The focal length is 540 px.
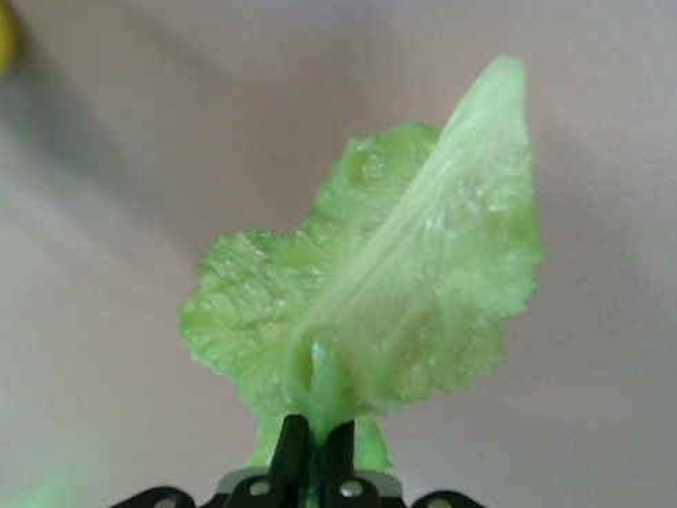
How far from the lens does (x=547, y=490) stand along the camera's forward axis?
0.23 m

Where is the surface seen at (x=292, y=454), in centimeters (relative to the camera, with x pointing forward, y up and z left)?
(13.4, -5.0, 1.2)

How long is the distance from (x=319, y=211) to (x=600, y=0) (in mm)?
98

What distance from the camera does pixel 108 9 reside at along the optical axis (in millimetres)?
195

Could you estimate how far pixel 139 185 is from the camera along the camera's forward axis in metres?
0.23

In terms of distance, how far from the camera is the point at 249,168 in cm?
20.6

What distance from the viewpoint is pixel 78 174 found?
23.4 centimetres

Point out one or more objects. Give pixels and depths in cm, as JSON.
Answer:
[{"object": "lettuce leaf", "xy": [375, 286], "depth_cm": 13.1}]

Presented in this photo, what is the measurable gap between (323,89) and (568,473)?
18.6 centimetres

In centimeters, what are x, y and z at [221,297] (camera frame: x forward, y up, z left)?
(14.6, -1.2, 3.1)

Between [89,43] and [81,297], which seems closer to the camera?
[89,43]

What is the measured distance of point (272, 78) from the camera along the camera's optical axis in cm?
18.7

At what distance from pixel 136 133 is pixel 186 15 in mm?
53

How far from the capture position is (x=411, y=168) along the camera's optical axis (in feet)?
0.44

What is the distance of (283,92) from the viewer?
0.615ft

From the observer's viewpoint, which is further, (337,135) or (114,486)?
(114,486)

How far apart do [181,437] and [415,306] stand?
0.21m

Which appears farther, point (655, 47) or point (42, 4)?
point (42, 4)
